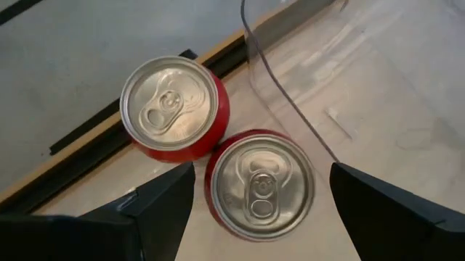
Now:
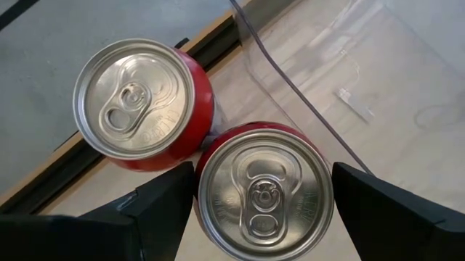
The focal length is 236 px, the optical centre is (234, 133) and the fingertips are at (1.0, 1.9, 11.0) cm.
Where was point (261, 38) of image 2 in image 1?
[266, 57]
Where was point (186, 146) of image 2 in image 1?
[205, 144]
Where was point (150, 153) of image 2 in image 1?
[178, 146]
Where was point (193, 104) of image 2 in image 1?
[216, 111]
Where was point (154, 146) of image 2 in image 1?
[182, 142]
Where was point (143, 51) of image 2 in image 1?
[179, 67]
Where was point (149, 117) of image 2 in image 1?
[180, 118]
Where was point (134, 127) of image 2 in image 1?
[168, 125]
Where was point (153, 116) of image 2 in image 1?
[184, 118]
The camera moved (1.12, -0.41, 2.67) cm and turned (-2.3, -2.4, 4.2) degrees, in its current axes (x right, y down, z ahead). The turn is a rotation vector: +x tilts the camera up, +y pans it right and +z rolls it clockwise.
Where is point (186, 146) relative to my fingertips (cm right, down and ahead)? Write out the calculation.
Same point in image 1: (205, 144)
Lens distortion: small
With the camera's turn undone = (205, 144) rotated by (2.3, 2.4, -4.2) degrees = (216, 136)
Parallax in x = 216 − 186 = 30 px
Pixels from centre = 216 − 234 = -18 px
Depth = (focal length × move right − pixels from centre × move ahead) ÷ parallax = (236 × 1.12 − (-18) × 2.67) ÷ 30 = (264.32 − (-48.06)) ÷ 30 = 312.38 ÷ 30 = 10.4 cm
Right of the camera = (x − centre x) × depth ÷ focal length = (186 − 234) × 10.4 ÷ 236 = -2.1 cm
Down from the camera = (y − centre y) × depth ÷ focal length = (146 − 133) × 10.4 ÷ 236 = 0.6 cm
From the fingertips = (right, down, depth) − fingertips = (-2.1, 0.6, 10.4) − (1.0, 1.9, 11.0) = (-3.1, -1.3, -0.6) cm
Between the fingers? maybe
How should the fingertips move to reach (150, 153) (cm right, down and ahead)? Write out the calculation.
Same point in image 1: (178, 146)
Lens distortion: small
With the camera's turn undone = (178, 146) rotated by (2.3, 2.4, -4.2) degrees = (189, 140)
Parallax in x = 189 − 150 = 39 px
Pixels from centre = 189 − 234 = -45 px
Depth = (focal length × move right − pixels from centre × move ahead) ÷ parallax = (236 × 1.12 − (-45) × 2.67) ÷ 39 = (264.32 − (-120.15)) ÷ 39 = 384.47 ÷ 39 = 9.9 cm
Right of the camera = (x − centre x) × depth ÷ focal length = (150 − 234) × 9.9 ÷ 236 = -3.5 cm
Down from the camera = (y − centre y) × depth ÷ focal length = (153 − 133) × 9.9 ÷ 236 = 0.8 cm
From the fingertips = (right, down, depth) − fingertips = (-3.5, 0.8, 9.9) − (1.0, 1.9, 11.0) = (-4.5, -1.1, -1.1) cm
Between the fingers? maybe
